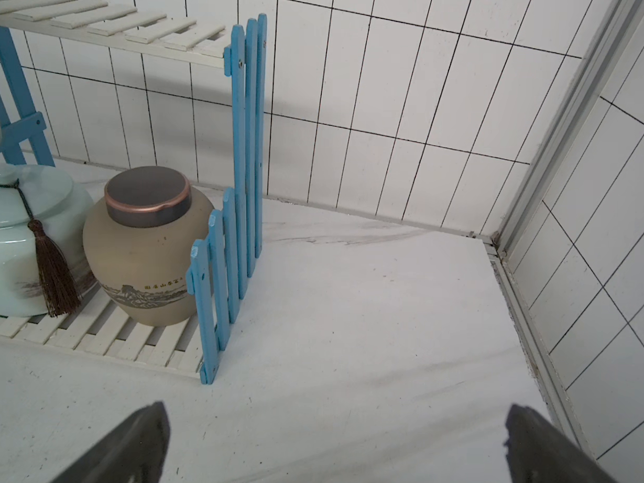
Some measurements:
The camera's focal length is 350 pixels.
point-to-point distance the brown jar near 145,259–the tassel near 55,265: 102 mm
real distance the spot at 227,210 to the spot at 293,157: 320 mm
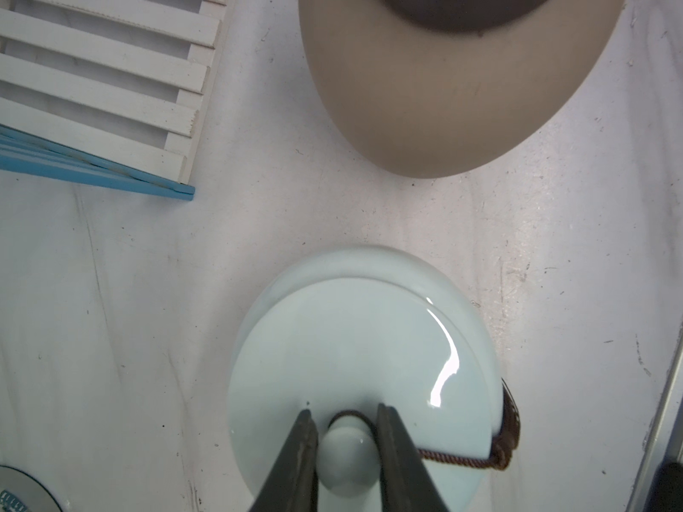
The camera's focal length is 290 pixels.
point-to-point distance the pale-blue jar near 361,346–the spot at 390,132: 77 mm
real distance the spot at 178,344 to the tan-brown jar near 450,102: 241 mm
